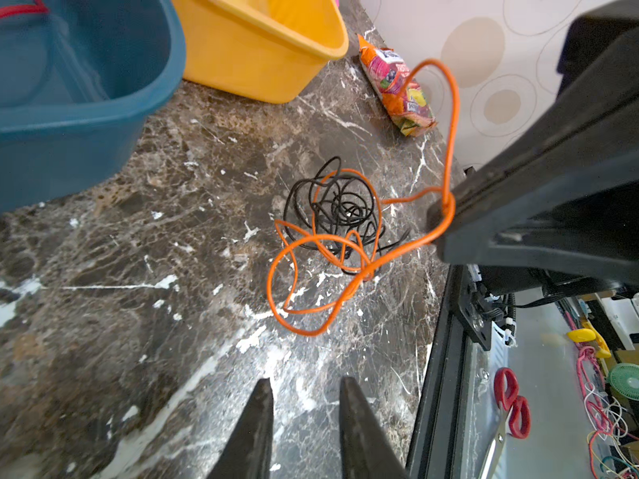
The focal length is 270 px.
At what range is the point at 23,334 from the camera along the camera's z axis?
92mm

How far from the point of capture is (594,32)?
0.328ft

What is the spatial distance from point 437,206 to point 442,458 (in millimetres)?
218

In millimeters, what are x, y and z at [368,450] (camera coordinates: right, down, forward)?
(11, 47, 64)

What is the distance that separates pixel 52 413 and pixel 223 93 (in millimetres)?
192

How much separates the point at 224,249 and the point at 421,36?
59.1 cm

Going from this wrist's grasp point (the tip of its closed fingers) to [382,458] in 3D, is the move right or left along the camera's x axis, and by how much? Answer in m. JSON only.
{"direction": "right", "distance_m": 0.020}

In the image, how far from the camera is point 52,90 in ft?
0.39

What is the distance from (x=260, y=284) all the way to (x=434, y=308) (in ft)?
0.68

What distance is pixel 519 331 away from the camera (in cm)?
42.6

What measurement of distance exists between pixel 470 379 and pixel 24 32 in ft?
1.32

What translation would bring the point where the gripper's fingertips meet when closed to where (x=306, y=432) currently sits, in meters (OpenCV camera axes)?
(-0.002, 0.051, 0.057)

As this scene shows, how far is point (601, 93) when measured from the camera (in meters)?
0.08

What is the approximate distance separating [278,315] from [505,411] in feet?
0.92

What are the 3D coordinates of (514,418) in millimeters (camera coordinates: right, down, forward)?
(203, 175, 291)

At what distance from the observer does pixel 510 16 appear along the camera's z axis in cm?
46.9

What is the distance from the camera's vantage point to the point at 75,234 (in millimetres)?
111

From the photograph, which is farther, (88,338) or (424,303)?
(424,303)

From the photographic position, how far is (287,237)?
190mm

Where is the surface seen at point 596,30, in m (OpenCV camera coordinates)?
(0.097, -0.069, 0.099)

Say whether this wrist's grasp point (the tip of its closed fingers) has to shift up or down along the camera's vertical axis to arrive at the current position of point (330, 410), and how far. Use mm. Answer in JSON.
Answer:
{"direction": "down", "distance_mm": 48}

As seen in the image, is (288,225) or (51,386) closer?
(51,386)

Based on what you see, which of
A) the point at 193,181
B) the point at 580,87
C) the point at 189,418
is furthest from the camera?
the point at 193,181

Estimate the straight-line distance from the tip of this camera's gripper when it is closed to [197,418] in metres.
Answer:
0.06

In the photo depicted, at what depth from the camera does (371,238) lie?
0.843 feet

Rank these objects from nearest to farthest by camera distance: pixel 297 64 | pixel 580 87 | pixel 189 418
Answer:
pixel 580 87, pixel 189 418, pixel 297 64

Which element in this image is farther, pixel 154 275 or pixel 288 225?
pixel 288 225
